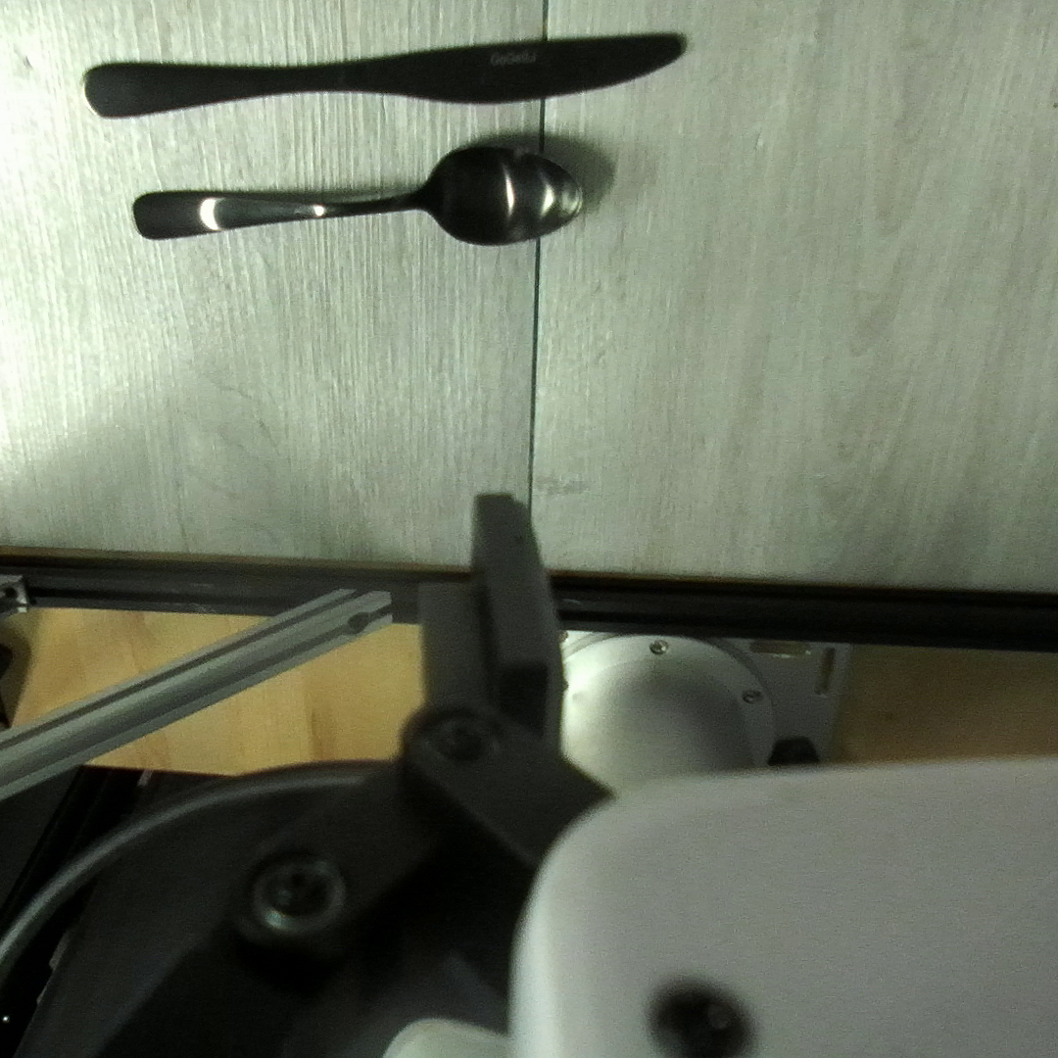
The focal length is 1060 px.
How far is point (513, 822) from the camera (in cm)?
9.8
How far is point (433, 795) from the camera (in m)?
0.104
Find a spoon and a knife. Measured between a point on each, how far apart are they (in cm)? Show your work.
Spoon: at (498, 196), depth ≈ 42.4 cm
Knife: at (517, 72), depth ≈ 41.3 cm
Gap in the image plane ≈ 4.6 cm
Depth gap = 42.4 − 41.3 = 1.1 cm
Distance = √(gap in the image plane² + depth gap²) = √(4.6² + 1.1²) = 4.7 cm
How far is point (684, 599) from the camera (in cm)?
52.6
